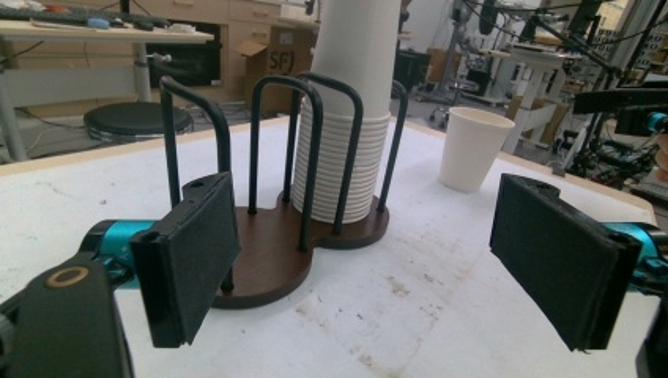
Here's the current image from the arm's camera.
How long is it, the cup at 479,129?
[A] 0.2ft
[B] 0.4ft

[B]

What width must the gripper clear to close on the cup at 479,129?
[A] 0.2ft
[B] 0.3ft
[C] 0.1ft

[A]

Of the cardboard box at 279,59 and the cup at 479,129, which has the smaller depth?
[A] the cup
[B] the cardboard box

[A]

